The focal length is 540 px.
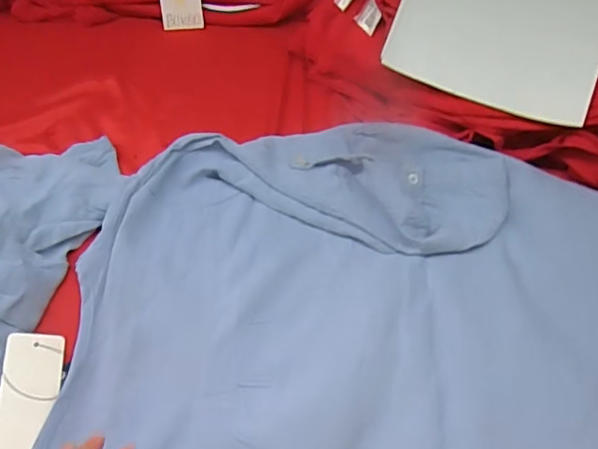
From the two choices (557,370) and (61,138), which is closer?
(557,370)

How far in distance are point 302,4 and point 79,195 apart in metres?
0.374

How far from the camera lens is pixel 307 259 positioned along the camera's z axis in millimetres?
515

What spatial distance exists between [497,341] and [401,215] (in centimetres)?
13.6

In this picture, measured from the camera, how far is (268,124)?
24.32 inches

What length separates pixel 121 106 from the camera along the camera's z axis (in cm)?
62.6

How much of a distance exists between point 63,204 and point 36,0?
35.3cm

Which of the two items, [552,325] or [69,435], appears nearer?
[69,435]

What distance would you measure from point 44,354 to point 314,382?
0.758 ft

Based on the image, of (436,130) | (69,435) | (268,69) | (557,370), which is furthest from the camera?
(268,69)

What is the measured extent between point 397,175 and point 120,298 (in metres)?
0.290

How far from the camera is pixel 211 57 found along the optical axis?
2.230ft

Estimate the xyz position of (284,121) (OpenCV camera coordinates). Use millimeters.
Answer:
(-17, -120, 621)

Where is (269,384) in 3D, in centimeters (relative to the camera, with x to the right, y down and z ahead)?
(-2.5, 13.3, 44.8)

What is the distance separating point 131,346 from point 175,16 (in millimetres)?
445

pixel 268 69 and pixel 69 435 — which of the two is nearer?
pixel 69 435

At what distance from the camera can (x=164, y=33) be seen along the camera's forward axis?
700 millimetres

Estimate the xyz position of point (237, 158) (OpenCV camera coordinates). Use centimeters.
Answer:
(-6.4, -6.9, 55.5)

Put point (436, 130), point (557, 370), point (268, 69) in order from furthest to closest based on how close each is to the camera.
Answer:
1. point (268, 69)
2. point (436, 130)
3. point (557, 370)

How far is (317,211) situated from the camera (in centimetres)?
53.6

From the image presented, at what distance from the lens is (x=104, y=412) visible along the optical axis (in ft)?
1.413

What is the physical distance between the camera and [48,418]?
42.0 cm

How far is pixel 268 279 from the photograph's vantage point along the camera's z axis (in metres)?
0.502
